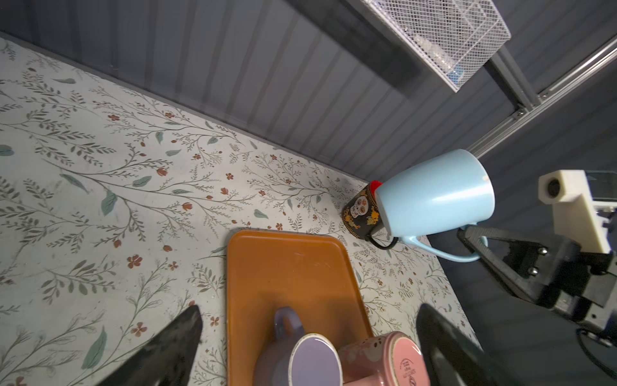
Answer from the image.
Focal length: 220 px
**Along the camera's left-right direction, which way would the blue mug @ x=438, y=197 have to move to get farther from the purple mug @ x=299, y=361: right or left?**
right

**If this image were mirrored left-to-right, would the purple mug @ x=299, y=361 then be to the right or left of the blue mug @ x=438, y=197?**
right

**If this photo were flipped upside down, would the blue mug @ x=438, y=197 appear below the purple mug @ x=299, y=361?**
yes

